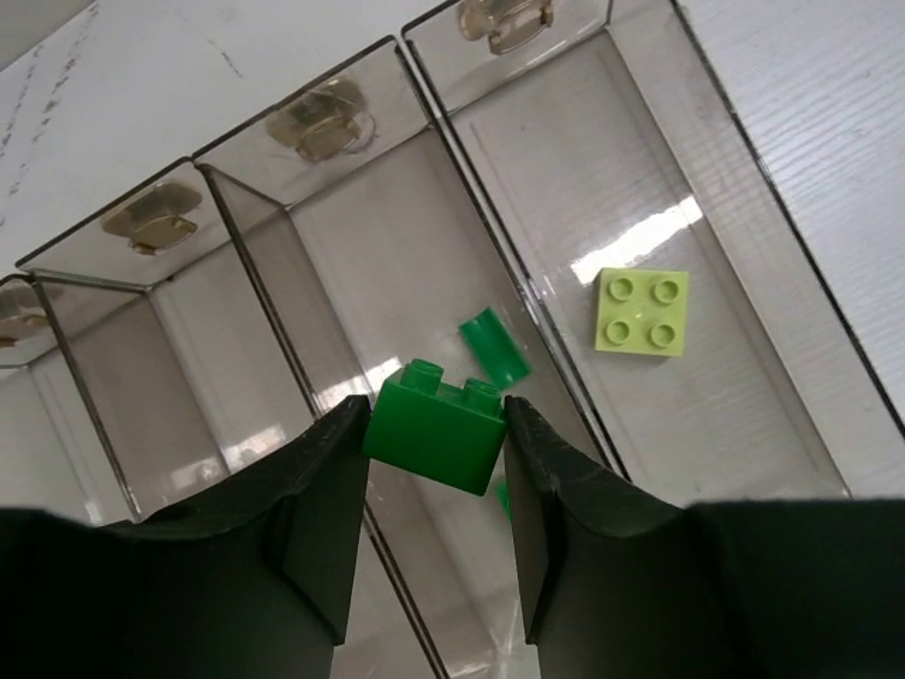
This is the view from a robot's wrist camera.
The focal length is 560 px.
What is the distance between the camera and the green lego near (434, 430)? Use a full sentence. From the look of it, the green lego near (434, 430) is 12.7 cm from the camera.
